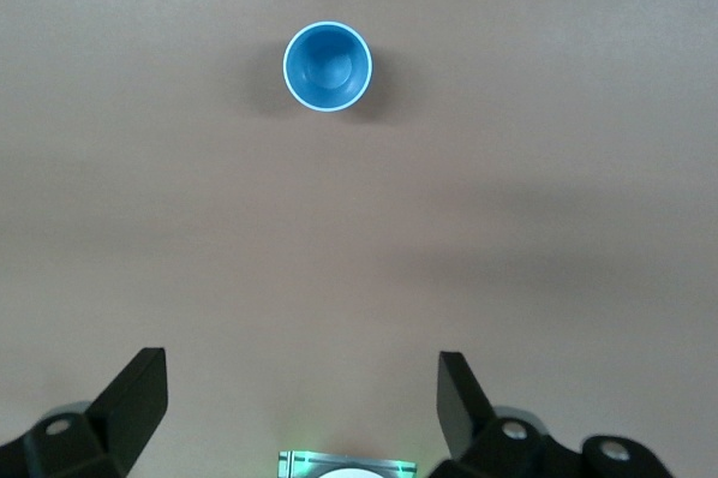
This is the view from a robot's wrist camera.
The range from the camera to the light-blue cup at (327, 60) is 0.513m.
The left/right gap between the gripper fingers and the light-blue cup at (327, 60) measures 0.004m right.
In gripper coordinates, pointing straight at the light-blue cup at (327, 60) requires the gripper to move up.
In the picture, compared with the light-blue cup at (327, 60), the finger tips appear lower.
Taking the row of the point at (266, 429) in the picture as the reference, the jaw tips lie above it.
